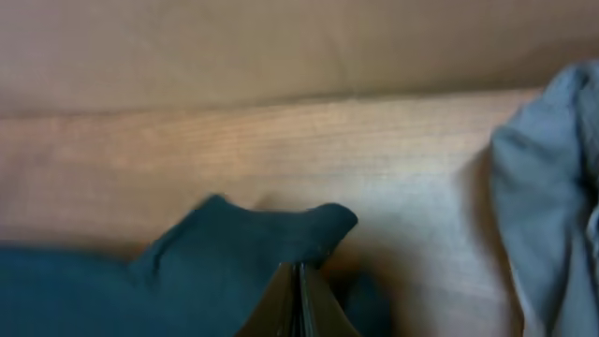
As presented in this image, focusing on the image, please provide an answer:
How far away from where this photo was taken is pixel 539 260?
0.16m

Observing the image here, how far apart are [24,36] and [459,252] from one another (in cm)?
38.6

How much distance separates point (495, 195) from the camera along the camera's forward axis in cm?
17.3

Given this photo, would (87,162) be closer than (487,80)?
No

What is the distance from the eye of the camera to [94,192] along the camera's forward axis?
38.3 cm

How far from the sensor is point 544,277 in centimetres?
15.5

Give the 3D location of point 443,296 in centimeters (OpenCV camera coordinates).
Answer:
(11.1, 9.8, 22.8)

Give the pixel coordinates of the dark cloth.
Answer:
[234,253]

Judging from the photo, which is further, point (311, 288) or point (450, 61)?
point (450, 61)

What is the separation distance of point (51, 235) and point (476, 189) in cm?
48.8

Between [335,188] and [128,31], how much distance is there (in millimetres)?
209

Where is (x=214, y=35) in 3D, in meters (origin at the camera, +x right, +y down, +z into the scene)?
(-0.061, -0.098, 0.224)

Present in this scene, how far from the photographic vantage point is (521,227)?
16.4 cm

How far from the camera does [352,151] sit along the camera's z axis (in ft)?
0.92

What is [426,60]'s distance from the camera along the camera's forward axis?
0.772 ft

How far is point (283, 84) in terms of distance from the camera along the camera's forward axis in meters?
0.29

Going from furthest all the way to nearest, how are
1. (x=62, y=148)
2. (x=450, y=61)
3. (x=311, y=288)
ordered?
(x=62, y=148)
(x=450, y=61)
(x=311, y=288)

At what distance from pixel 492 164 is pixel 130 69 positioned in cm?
30.6
